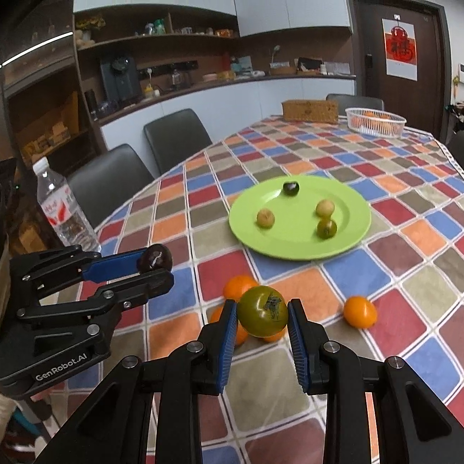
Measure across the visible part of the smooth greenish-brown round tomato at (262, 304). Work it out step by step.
Actual span ≈ 2.9 cm
Edge pixels: (262, 285), (262, 338)
Span in pixels = 338 − 285 = 53 px
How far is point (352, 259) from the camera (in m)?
0.268
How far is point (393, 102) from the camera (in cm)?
158.8
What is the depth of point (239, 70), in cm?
180.0
